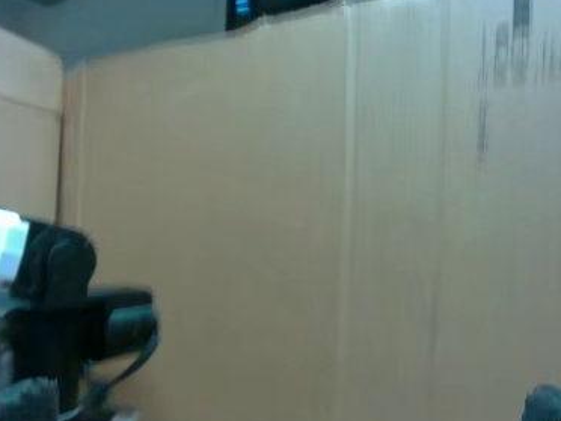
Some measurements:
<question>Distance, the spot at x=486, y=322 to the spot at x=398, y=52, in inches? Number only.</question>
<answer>14.9</answer>
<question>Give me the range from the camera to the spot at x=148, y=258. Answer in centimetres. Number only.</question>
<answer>93.0</answer>
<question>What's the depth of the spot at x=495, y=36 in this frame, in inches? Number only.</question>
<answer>23.8</answer>
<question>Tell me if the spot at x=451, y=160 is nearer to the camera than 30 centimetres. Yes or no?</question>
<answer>no</answer>
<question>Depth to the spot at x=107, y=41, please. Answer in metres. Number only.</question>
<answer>2.130</answer>
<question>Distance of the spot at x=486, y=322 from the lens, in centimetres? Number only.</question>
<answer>61.4</answer>
